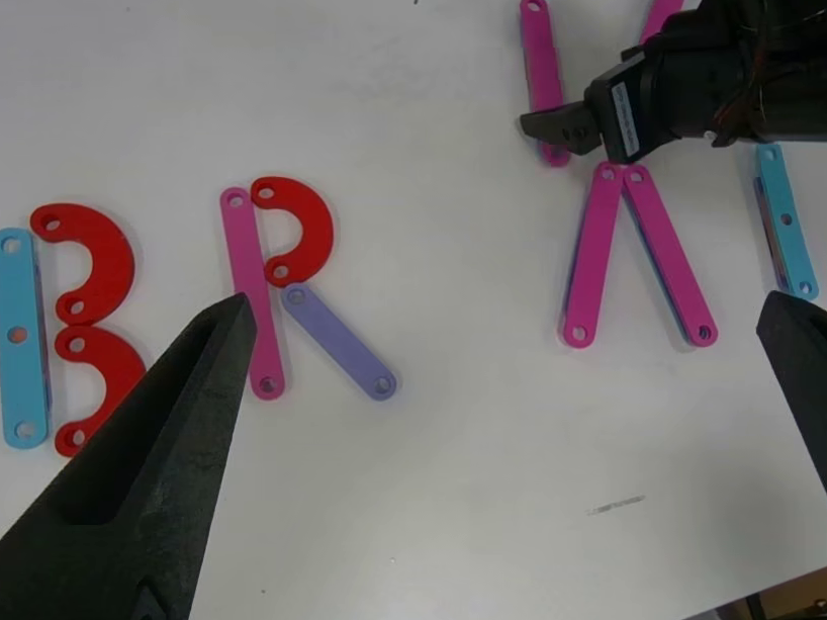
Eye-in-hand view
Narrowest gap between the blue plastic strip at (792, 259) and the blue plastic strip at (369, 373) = 273 mm
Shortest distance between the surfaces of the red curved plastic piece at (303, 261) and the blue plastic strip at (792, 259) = 297 mm
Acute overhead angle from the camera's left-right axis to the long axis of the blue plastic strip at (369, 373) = 45 deg
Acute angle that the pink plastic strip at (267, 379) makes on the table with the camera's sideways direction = 78 deg
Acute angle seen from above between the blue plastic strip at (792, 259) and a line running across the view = 86 deg
